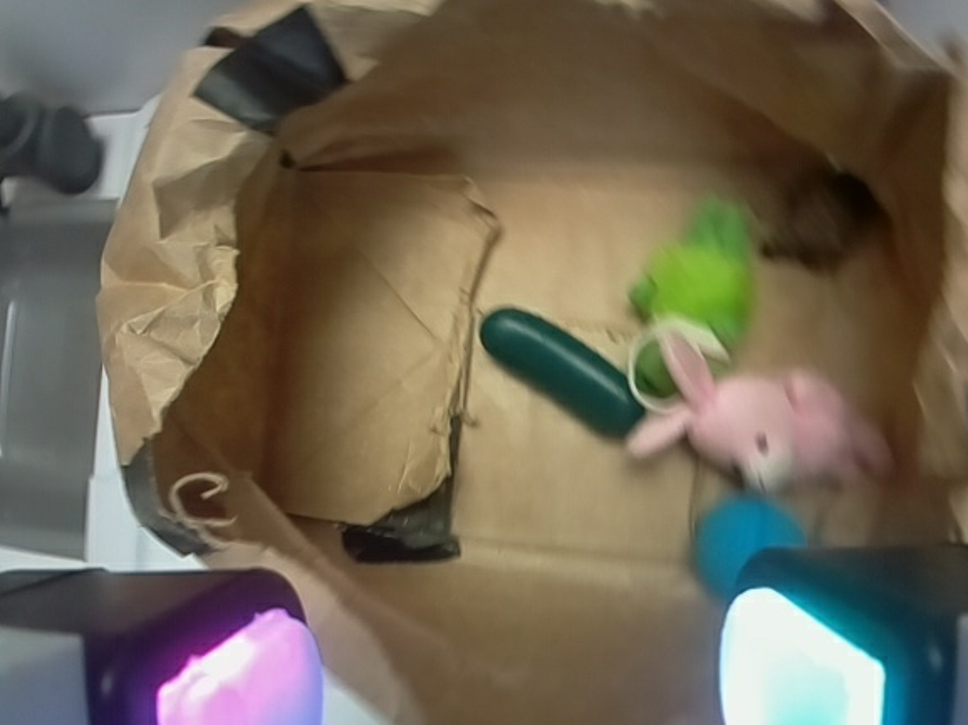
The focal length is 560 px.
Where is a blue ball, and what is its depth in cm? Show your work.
Position in the image: (747, 526)
Opposite edges: (700, 571), (781, 509)
Apparent size = √((781 − 700)² + (571 − 509)²) = 102 px
Actual size ≈ 3.7 cm
Distance from the camera = focal length × actual size / apparent size = 560 × 3.7 / 102 = 20.3 cm
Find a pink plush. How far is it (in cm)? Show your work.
Position in the image: (784, 430)
Opposite edges: (750, 485), (781, 376)
Apparent size = √((781 − 750)² + (485 − 376)²) = 113 px
Actual size ≈ 4.0 cm
Distance from the camera = focal length × actual size / apparent size = 560 × 4.0 / 113 = 19.8 cm
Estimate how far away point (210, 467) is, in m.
0.125
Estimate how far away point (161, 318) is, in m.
0.136
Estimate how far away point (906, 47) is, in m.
0.127
